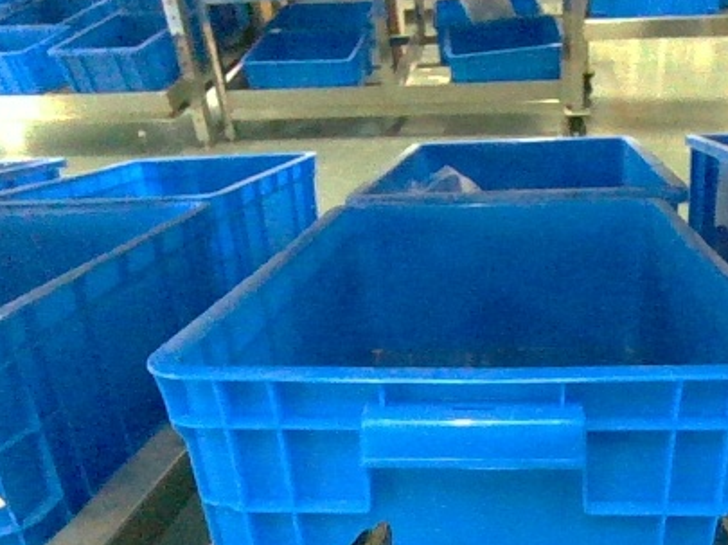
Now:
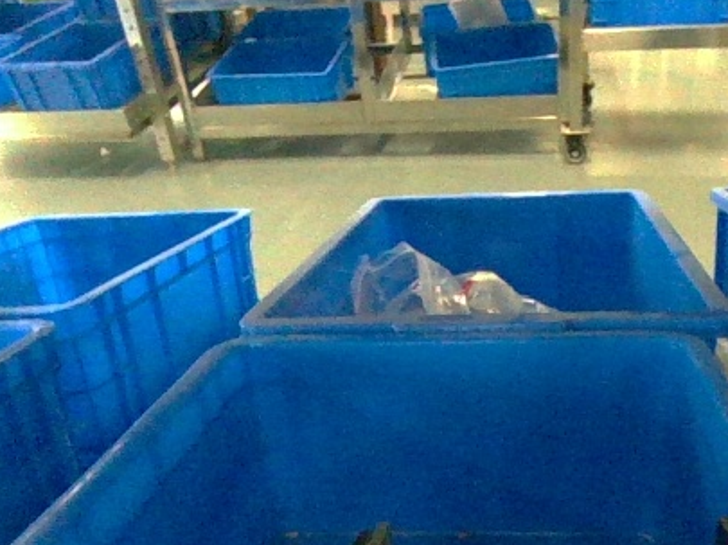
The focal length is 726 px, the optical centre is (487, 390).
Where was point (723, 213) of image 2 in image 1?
[694, 150]
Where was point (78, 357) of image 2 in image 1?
[216, 235]
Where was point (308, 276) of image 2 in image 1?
[380, 181]
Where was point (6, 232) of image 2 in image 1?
[120, 169]
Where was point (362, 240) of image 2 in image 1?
[409, 170]
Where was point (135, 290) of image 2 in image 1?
[248, 195]
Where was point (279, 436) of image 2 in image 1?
[372, 274]
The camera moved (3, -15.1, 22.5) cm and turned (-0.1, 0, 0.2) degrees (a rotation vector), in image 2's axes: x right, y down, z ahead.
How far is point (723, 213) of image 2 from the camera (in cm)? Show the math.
In image 1: (694, 150)
Lens distortion: small
Without the rotation = (694, 150) rotated by (0.1, 0, -0.2) degrees = (693, 148)
Disparity in y = 148 - 213 = -65 px
Pixels from centre = 148 - 390 = -242 px
Depth = (focal length × move down - pixels from centre × move ahead) / disparity = (726 × (-15.1) - (-242) × 22.5) / (-65) = (-10962.6 - (-5445)) / (-65) = -5517.6 / (-65) = 84.9 cm
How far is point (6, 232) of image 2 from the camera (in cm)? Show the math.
In image 1: (120, 169)
Lens distortion: small
Without the rotation = (120, 169) rotated by (0.1, 0, -0.2) degrees = (119, 169)
Disparity in x = 119 - 6 = 113 px
Pixels from centre = 119 - 487 = -368 px
Depth = (focal length × move right - pixels from centre × move ahead) / disparity = (726 × 3 - (-368) × 22.5) / 113 = (2178 - (-8280)) / 113 = 10458 / 113 = 92.5 cm
